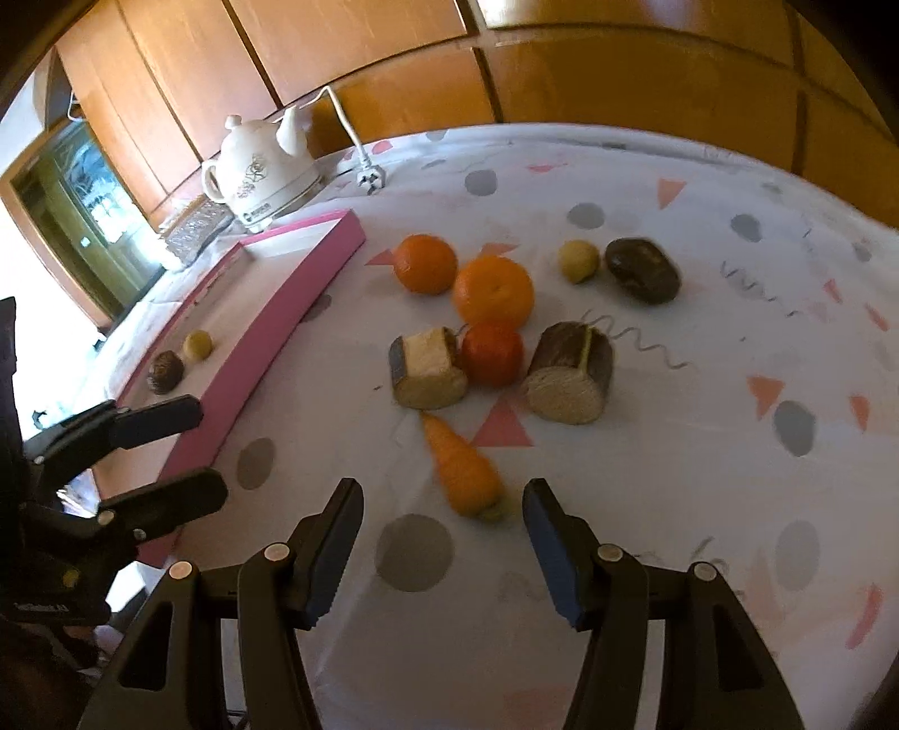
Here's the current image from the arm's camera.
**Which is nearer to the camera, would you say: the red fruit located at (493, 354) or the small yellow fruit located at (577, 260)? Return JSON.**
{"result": "red fruit"}

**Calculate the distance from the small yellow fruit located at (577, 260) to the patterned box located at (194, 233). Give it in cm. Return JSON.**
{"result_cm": 71.5}

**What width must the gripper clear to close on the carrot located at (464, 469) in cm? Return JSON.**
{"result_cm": 1.8}

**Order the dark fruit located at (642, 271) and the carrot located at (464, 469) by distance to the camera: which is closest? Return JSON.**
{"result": "carrot"}

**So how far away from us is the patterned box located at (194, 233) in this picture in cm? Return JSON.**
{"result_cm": 51.4}

